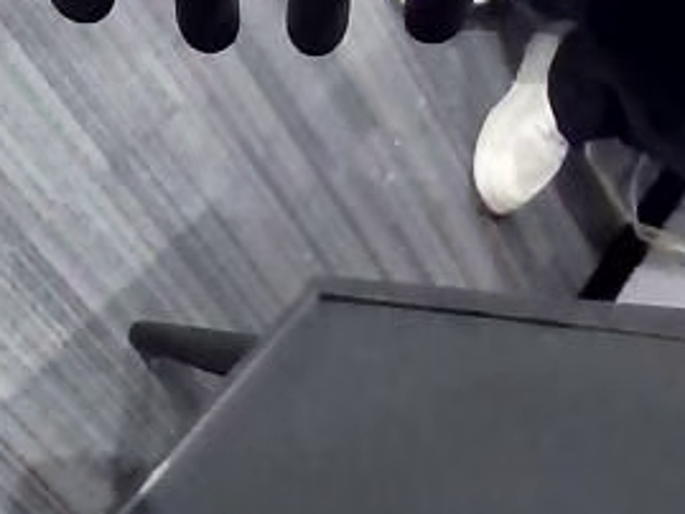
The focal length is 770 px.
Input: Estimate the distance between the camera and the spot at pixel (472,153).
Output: About 87.1 centimeters
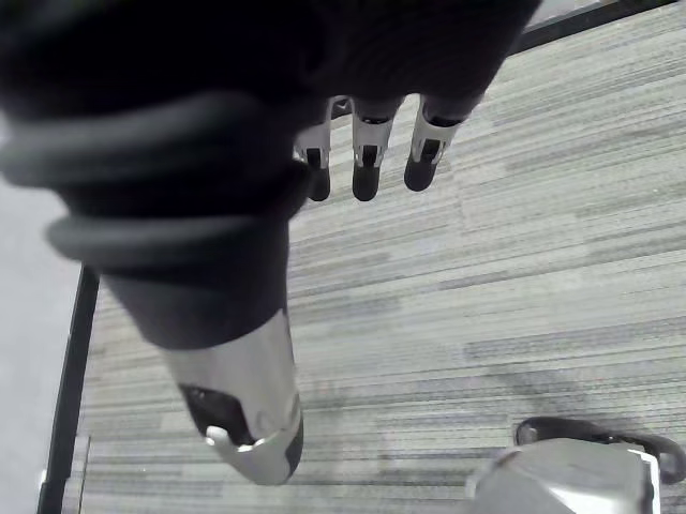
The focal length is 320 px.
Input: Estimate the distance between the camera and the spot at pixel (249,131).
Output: About 4.3 centimeters
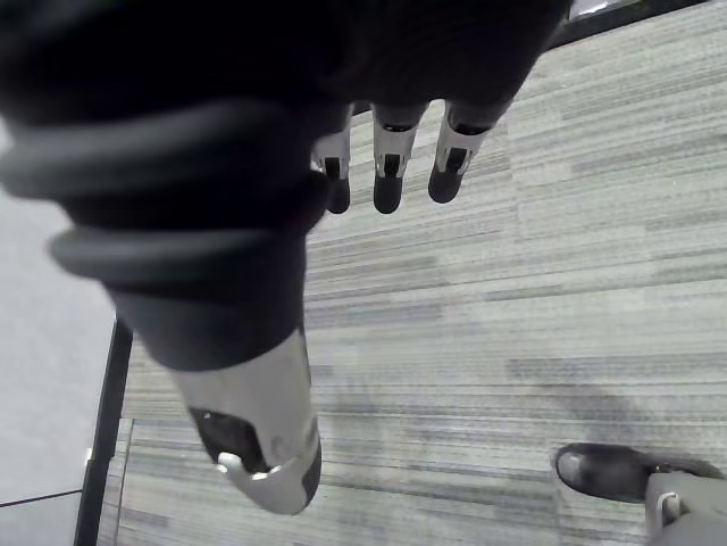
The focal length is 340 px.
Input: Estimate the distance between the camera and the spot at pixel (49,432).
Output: About 75.5 centimeters
